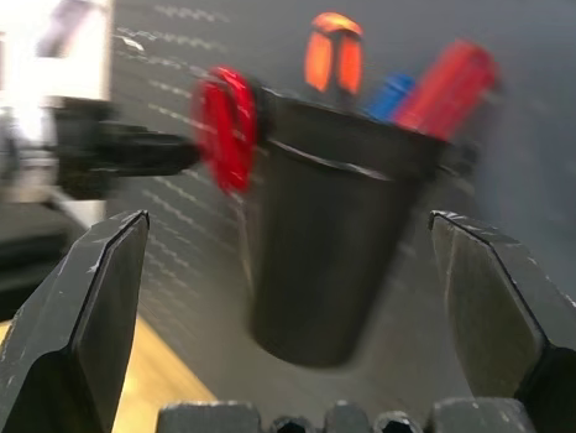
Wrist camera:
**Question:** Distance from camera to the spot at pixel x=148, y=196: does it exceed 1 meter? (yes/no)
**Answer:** No.

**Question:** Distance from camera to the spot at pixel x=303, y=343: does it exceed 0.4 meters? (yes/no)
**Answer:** No.

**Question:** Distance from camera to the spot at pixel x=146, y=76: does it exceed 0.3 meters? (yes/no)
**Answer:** Yes.

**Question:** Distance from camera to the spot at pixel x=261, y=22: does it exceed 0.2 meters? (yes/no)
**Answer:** Yes.

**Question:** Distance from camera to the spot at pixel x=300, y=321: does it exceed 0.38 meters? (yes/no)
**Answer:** No.

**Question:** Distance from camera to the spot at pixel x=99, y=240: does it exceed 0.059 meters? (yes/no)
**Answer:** Yes.

